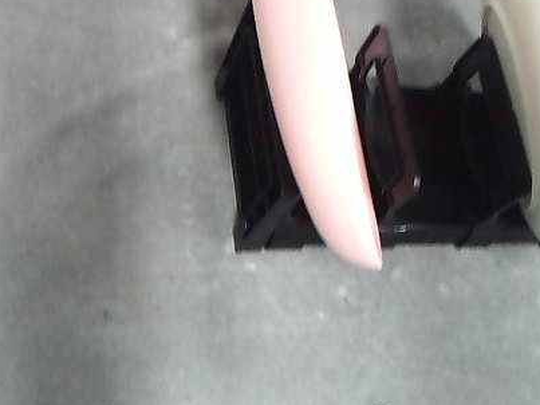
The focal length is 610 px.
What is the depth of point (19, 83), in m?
0.356
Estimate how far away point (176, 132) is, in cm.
37.7
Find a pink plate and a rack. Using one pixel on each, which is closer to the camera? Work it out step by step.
Pink plate: at (312, 109), depth ≈ 23.4 cm
Rack: at (265, 161), depth ≈ 31.9 cm
Compare the depths: 23.4 < 31.9
Answer: pink plate
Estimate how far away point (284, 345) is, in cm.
35.4
